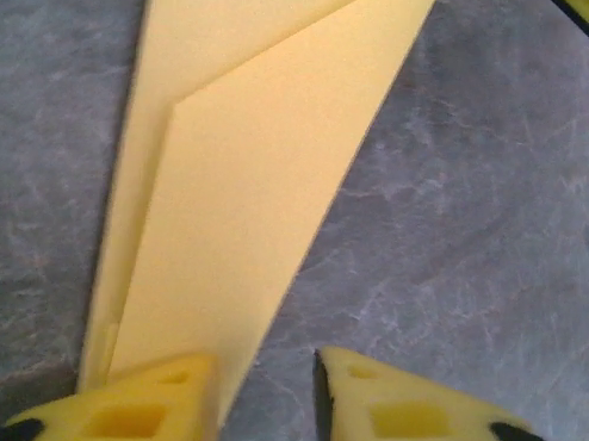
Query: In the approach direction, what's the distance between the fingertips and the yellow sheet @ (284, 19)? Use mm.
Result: 51 mm from the fingertips.
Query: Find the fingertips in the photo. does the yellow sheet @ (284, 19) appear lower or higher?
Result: In the photo, the yellow sheet @ (284, 19) appears higher than the fingertips.
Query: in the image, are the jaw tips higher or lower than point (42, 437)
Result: In the image, the jaw tips appear higher than point (42, 437).
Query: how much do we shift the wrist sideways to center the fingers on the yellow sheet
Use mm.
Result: That's 4 mm to the right.
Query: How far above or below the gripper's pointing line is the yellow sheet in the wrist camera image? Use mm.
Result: Nudge it 62 mm up.
